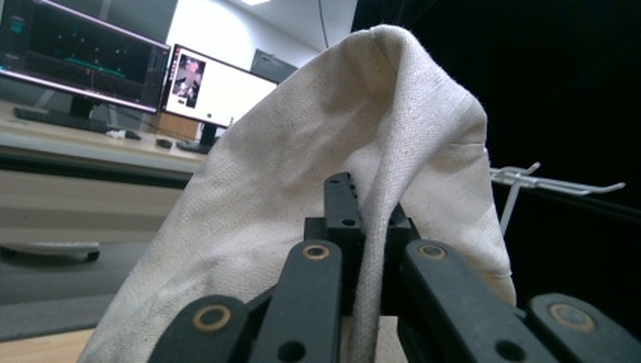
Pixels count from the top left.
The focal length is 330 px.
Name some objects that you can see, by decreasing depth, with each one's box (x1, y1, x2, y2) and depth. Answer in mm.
black computer monitor: [162, 44, 277, 154], 1831 mm
black keyboard: [177, 136, 219, 154], 1739 mm
black computer monitor: [0, 0, 171, 118], 1370 mm
black keyboard: [14, 107, 141, 139], 1355 mm

